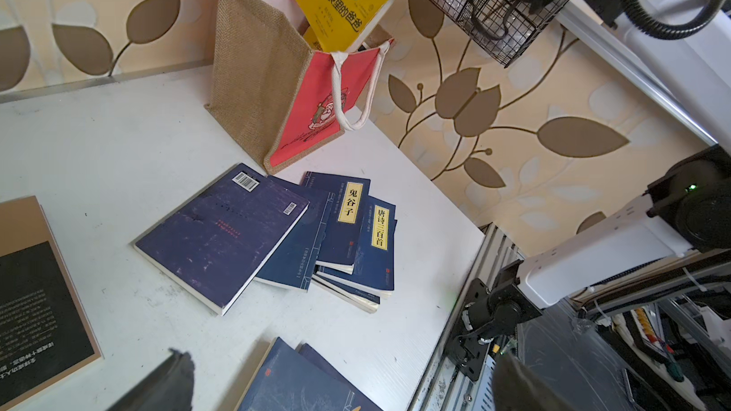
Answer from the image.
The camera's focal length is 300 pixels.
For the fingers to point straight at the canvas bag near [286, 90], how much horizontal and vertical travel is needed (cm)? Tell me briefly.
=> You'd go 8.8 cm left and 1.8 cm up.
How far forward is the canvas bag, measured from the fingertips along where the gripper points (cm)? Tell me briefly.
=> 42.5 cm ahead.
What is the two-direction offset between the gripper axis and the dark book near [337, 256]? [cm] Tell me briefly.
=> The gripper should go 1.0 cm left and 20.2 cm down.
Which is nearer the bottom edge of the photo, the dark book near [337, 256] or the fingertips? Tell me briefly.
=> The fingertips are closer to the bottom edge than the dark book near [337, 256].
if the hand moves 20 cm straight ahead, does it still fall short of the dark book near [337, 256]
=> Yes.
